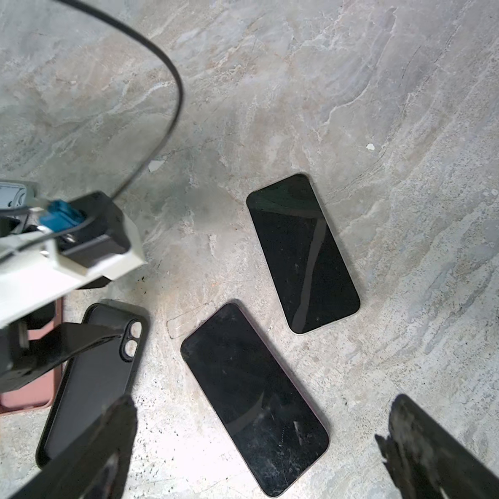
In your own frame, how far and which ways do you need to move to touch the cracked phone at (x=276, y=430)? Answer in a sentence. Relative to the gripper's fingertips, the cracked phone at (x=276, y=430) is positioned 0.01 metres to the right, 0.15 metres down and 0.09 metres forward.
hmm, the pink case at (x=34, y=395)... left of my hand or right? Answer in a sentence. To grasp the pink case at (x=34, y=395), the jaws have to slide left.
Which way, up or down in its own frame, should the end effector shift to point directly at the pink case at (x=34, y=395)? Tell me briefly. Shift down.
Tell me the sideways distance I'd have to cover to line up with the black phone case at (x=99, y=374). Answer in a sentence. The TCP must translate sideways to align with the black phone case at (x=99, y=374), by 0.16 metres to the left.
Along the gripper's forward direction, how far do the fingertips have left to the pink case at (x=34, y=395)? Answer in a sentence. The forward distance from the fingertips along the tool axis to the pink case at (x=34, y=395) is 0.14 metres.
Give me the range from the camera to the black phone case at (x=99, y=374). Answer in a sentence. From the viewpoint of this photo, the black phone case at (x=99, y=374) is 0.29 metres away.
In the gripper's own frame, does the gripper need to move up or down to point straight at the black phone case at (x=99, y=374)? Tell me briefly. It's down in the gripper's frame.
